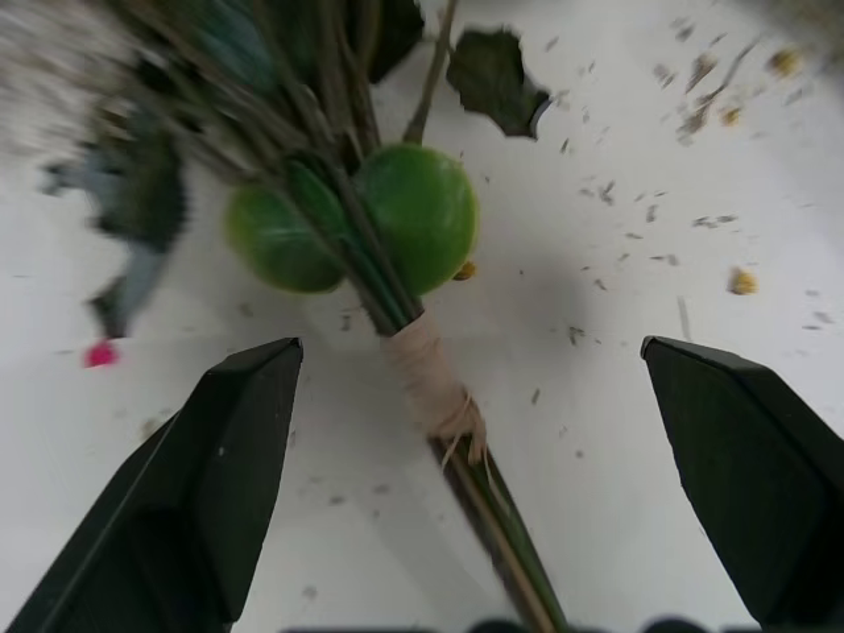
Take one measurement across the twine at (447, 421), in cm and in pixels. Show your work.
Real size ≈ 1.3 cm
Edges: (426, 432), (478, 406)
Size in pixels = √((478 − 426)² + (432 − 406)²) = 58 px
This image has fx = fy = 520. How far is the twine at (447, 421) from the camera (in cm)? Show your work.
Depth = focal length × real size / size in pixels = 520 × 1.3 / 58 = 11.7 cm
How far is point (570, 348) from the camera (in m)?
0.134
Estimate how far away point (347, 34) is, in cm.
10.9
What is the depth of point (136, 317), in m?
0.122
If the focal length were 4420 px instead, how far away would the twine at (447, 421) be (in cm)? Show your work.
Depth = focal length × real size / size in pixels = 4420 × 1.3 / 58 = 99.1 cm
